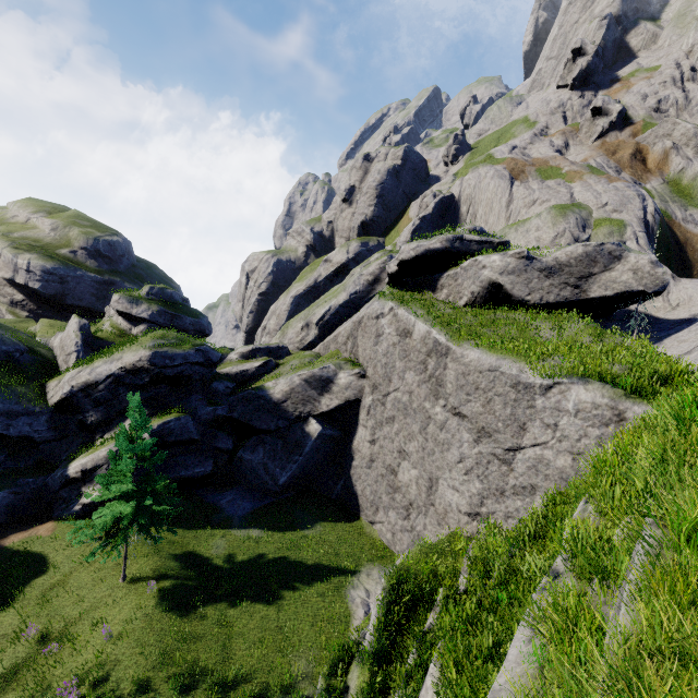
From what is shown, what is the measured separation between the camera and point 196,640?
16859 millimetres

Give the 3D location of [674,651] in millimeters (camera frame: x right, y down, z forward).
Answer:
(3125, 2905, 3350)

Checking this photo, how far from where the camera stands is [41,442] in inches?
1000

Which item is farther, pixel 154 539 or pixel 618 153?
pixel 618 153

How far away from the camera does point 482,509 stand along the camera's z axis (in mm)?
18344

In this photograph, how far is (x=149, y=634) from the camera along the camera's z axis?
1673 cm

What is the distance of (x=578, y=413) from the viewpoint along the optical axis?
579 inches

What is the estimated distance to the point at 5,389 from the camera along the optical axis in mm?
24375

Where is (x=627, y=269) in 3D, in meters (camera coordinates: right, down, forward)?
(19.64, -5.57, 24.59)

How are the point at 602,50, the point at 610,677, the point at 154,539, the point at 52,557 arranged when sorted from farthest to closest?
the point at 602,50, the point at 52,557, the point at 154,539, the point at 610,677

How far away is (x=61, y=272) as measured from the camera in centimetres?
4394

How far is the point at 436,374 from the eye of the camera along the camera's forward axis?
21.6 m

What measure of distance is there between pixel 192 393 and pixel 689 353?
33194 mm

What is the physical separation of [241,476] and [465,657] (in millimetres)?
26716

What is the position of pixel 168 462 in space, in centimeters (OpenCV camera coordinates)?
(-1339, 845, 2589)

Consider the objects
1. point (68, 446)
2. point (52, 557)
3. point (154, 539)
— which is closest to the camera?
point (154, 539)

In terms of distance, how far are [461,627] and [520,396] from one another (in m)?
10.1

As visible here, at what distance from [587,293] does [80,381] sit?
119 feet

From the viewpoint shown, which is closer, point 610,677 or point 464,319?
point 610,677

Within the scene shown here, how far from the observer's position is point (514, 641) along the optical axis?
19.7 ft

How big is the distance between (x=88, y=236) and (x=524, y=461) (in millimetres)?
59803

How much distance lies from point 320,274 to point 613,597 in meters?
58.1
